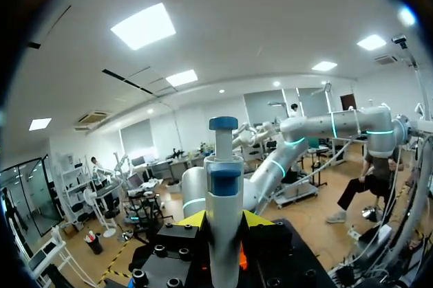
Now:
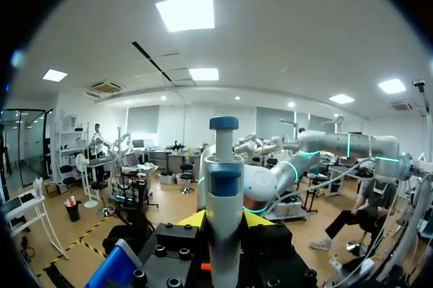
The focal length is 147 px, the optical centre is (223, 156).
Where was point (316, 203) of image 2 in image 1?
[324, 176]
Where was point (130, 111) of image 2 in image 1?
[122, 132]
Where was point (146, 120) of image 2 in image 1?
[141, 136]
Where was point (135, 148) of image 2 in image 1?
[138, 166]
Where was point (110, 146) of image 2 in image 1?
[112, 173]
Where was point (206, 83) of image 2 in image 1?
[187, 85]
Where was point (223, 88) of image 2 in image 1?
[205, 85]
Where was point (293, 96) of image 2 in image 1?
[276, 75]
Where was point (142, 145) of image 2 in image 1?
[143, 161]
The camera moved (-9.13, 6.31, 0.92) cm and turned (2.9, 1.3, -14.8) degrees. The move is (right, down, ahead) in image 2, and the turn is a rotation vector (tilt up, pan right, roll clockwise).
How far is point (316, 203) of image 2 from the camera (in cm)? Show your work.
Match in image 1: (324, 176)
Lens distortion: too large to triangulate
Estimated depth ~ 260.1 cm
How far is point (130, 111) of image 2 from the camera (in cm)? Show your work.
Match in image 1: (122, 132)
Lens distortion: too large to triangulate
Estimated depth ~ 510.7 cm
